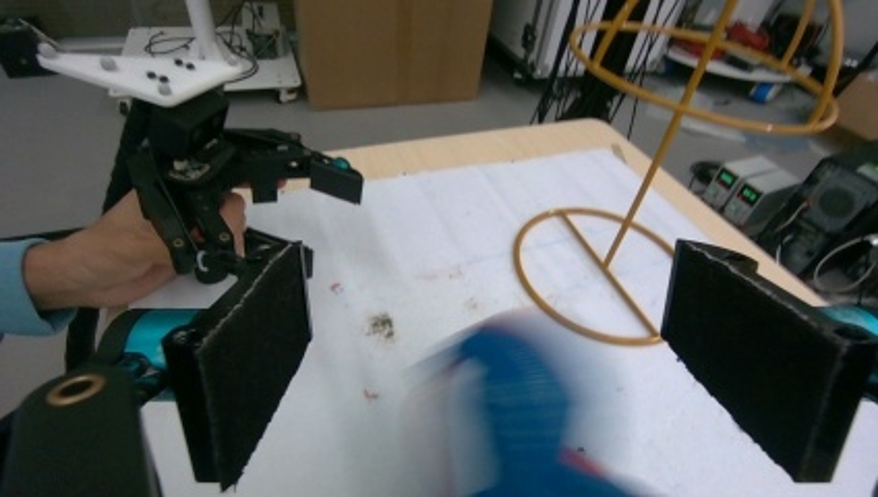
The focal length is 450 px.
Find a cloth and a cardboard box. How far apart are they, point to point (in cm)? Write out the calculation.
Cloth: at (23, 319), depth: about 28.3 cm
Cardboard box: at (392, 52), depth: about 173.7 cm
Difference across the image: about 80.4 cm
Depth difference = 173.7 - 28.3 = 145.4 cm
Distance = sqrt(difference across the image^2 + depth difference^2) = sqrt(80.4^2 + 145.4^2) = 166.1 cm
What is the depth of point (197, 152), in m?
0.272
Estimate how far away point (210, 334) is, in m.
0.062
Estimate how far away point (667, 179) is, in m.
0.553
